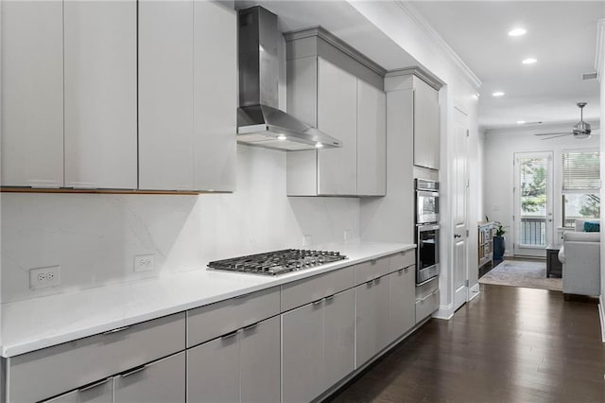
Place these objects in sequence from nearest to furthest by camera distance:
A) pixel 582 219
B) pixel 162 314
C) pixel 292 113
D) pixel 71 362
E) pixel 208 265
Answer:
1. pixel 71 362
2. pixel 162 314
3. pixel 208 265
4. pixel 292 113
5. pixel 582 219

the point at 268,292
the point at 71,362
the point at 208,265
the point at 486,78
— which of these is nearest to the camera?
the point at 71,362

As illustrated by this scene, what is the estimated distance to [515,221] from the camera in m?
10.4

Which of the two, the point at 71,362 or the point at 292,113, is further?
the point at 292,113

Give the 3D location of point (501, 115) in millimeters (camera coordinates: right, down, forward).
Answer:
(3921, -1686, 8859)

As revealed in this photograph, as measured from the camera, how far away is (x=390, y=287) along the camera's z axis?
3.73m

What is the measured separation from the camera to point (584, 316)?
5.13 m

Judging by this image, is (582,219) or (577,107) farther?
(582,219)

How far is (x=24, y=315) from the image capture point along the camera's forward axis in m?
1.64

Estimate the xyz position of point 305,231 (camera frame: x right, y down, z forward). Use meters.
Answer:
(0.03, 0.25, 3.81)

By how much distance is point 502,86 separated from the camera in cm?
651

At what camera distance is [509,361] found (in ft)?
12.0

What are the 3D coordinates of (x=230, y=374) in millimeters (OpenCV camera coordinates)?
(-329, 785, 2047)

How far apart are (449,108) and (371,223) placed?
1658 mm

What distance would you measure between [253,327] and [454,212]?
3617 millimetres

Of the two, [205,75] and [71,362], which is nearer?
[71,362]

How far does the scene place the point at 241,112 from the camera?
2672 millimetres

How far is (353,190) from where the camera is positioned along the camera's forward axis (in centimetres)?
383

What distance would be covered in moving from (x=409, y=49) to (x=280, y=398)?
299 centimetres

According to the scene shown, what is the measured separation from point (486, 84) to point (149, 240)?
5.60 metres

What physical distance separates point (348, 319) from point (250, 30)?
79.3 inches

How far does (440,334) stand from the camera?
14.4ft

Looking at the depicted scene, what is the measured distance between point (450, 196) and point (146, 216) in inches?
141
